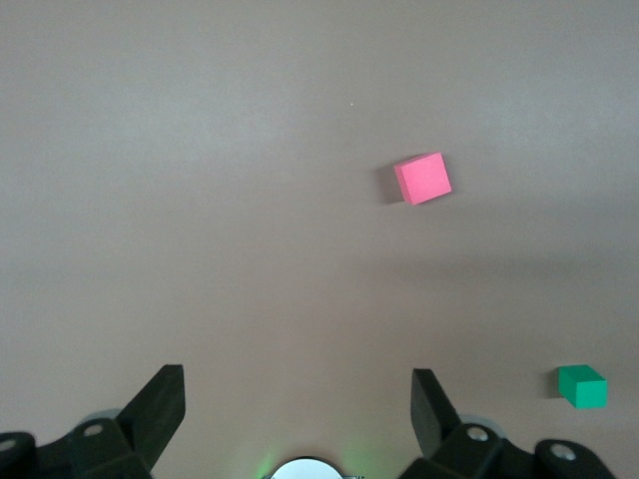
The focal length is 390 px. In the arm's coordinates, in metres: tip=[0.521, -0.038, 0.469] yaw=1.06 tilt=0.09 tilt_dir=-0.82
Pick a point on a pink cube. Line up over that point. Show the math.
Pink cube: pixel (422, 177)
Going straight down, the gripper lands at: (324, 232)
Offset right in the picture ≈ 0.143 m
Offset up in the picture ≈ 0.086 m
Picture right, in the arm's axes = (cos(yaw), sin(yaw)) = (cos(1.06), sin(1.06)) = (0.489, 0.872)
Picture up, in the arm's axes = (-sin(yaw), cos(yaw)) = (-0.872, 0.489)
Move = offset right * picture right + offset up * picture up = 0.143 * (0.489, 0.872) + 0.086 * (-0.872, 0.489) = (-0.005, 0.167) m
Target = tip + move = (0.521, -0.038) + (-0.005, 0.167) = (0.516, 0.129) m
Distance to move = sqrt((-0.005)^2 + 0.167^2) = 0.167 m
Lined up before moving (within 0.02 m)? 0.167 >= 0.02, so no
